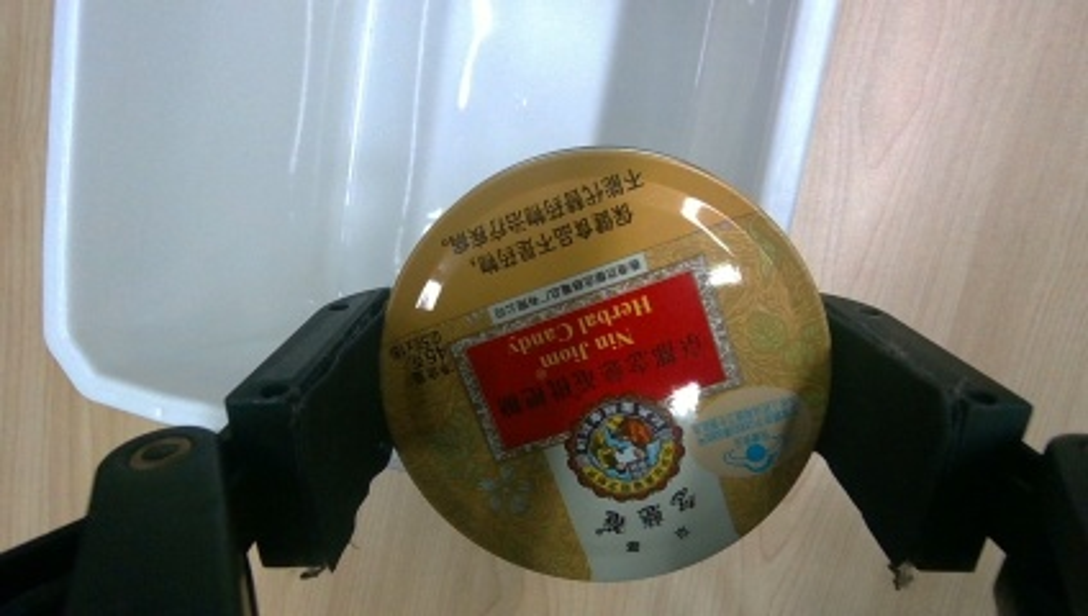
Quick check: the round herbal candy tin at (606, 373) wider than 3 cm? yes
